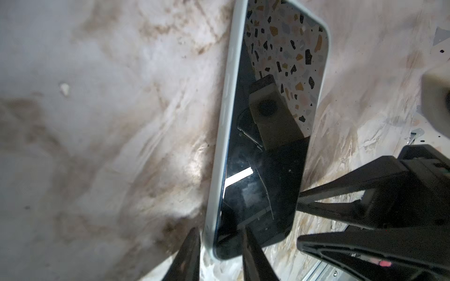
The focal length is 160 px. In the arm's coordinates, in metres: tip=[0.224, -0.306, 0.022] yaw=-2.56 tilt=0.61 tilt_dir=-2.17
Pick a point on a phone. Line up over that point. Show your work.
Phone: pixel (279, 47)
Spot straight below the gripper: (216, 234)
Error right in the image ≈ 0.042 m
Error up in the image ≈ 0.103 m
Image right, in the arm's axes = (cos(yaw), sin(yaw)) = (cos(-2.56), sin(-2.56)) = (-0.836, -0.549)
Image up, in the arm's axes = (-sin(yaw), cos(yaw)) = (0.549, -0.836)
Move = error right * image right + error up * image up = 0.042 * (-0.836, -0.549) + 0.103 * (0.549, -0.836) = (0.021, -0.109) m
Goal = tip + move = (0.224, -0.306) + (0.021, -0.109) = (0.245, -0.415) m
Distance to move = sqrt(0.021^2 + (-0.109)^2) = 0.111 m
Lined up before the move (within 0.02 m)? 0.111 >= 0.02, so no
